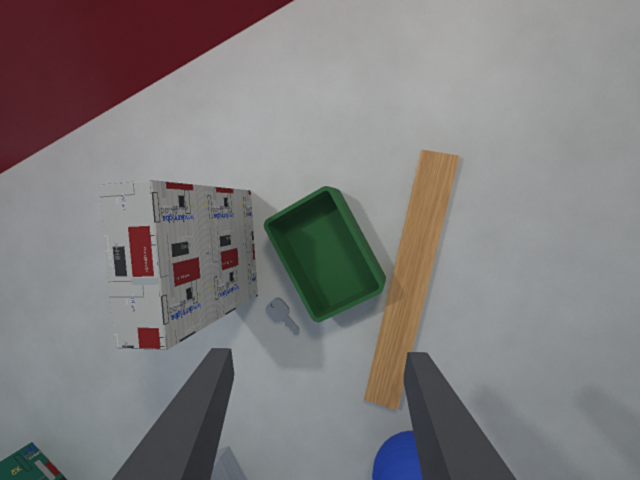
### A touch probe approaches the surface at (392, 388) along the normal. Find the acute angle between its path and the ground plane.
90 degrees.

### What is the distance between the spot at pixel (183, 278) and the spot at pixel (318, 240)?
0.124 metres.

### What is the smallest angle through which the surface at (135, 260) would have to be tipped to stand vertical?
90 degrees.

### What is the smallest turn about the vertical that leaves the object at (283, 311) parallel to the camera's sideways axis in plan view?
47 degrees.

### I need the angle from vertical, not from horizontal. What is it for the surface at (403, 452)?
22 degrees.

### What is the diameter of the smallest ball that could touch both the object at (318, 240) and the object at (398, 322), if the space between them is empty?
0.004 metres.

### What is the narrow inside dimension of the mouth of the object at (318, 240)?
0.057 metres.

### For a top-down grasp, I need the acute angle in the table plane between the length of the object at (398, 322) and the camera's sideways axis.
78 degrees.

